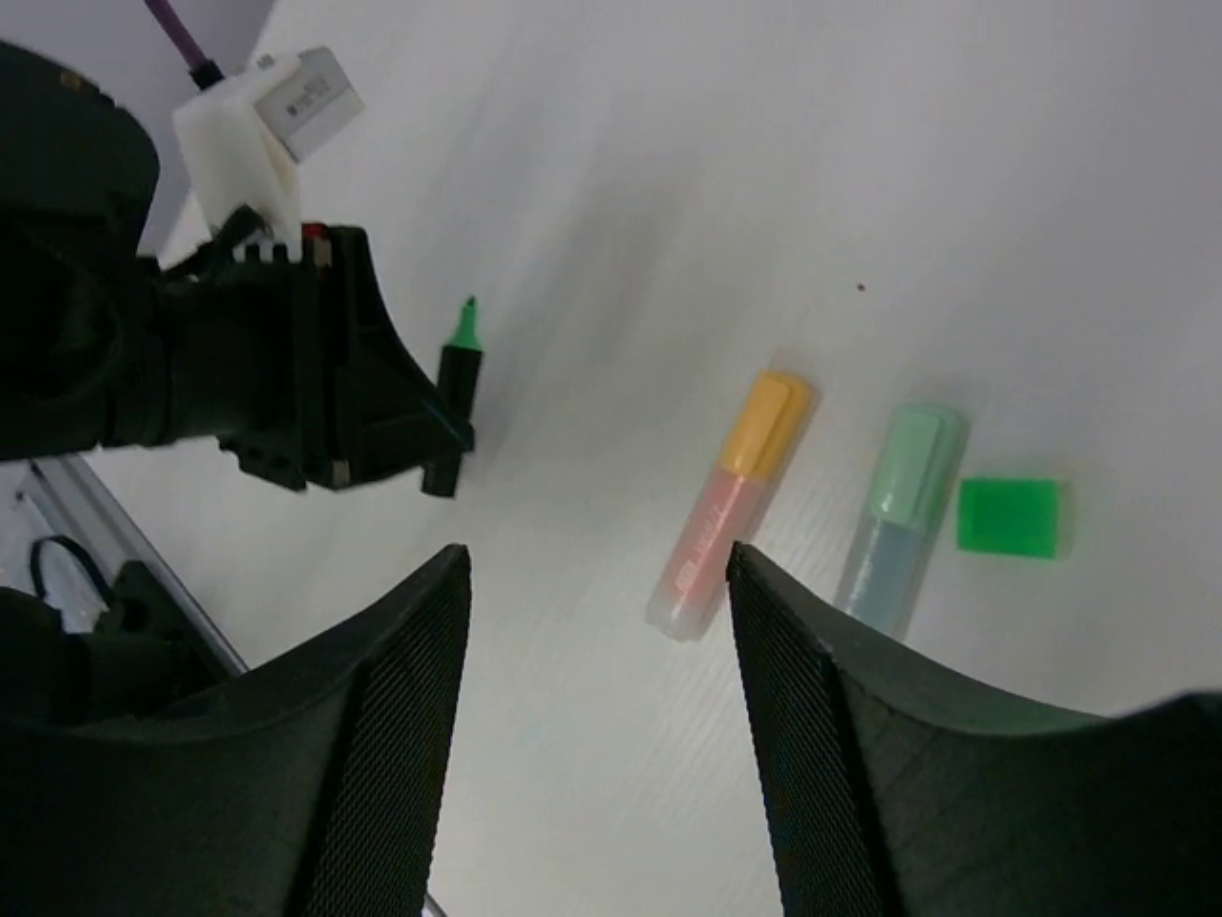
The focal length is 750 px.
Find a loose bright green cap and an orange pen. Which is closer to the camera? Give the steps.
Loose bright green cap: pixel (1007, 516), depth ≈ 25.4 cm
Orange pen: pixel (730, 509), depth ≈ 30.4 cm
Compare the depths: 25.4 < 30.4
Closer to the camera: loose bright green cap
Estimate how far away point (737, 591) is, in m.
0.14
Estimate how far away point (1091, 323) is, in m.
0.26
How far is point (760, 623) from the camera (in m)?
0.12
